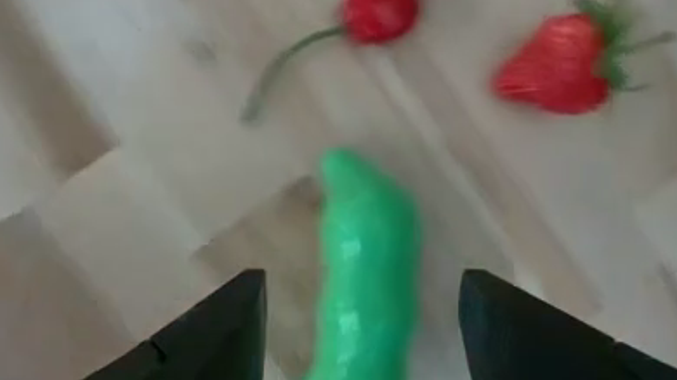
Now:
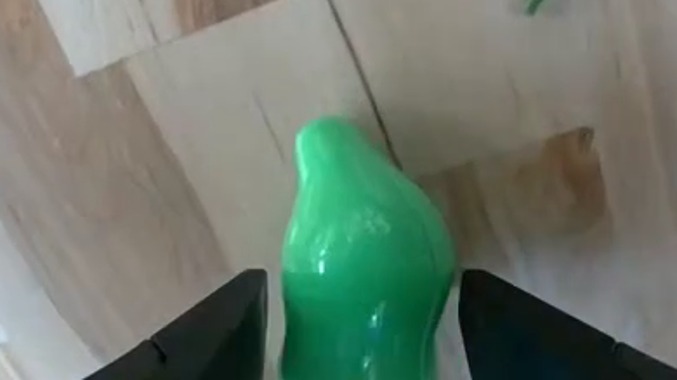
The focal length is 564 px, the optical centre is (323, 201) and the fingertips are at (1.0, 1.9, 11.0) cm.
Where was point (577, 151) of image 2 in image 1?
[305, 190]
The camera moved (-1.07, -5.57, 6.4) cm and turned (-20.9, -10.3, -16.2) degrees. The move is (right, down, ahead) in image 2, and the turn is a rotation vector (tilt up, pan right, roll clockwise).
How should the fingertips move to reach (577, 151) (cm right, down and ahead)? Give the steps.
In image 1: (305, 190)
Lens distortion: small
Without the rotation = (305, 190) rotated by (20.9, 10.3, 16.2) degrees = (445, -16)
Parallax in y = -16 - 151 = -167 px
Pixels from centre = -16 - 201 = -217 px
Depth = (focal length * move down - pixels from centre * move ahead) / parallax = (564 * (-5.57) - (-217) * 6.4) / (-167) = (-3141.48 - (-1388.8)) / (-167) = -1752.68 / (-167) = 10.5 cm
Right of the camera = (x - centre x) * depth / focal length = (577 - 323) * 10.5 / 564 = 4.7 cm
Down from the camera = (y - centre y) * depth / focal length = (151 - 201) * 10.5 / 564 = -0.9 cm
From the fingertips = (right, down, depth) - fingertips = (4.7, -0.9, 10.5) - (1.0, 1.9, 11.0) = (3.7, -2.8, -0.5) cm
Between the fingers? no
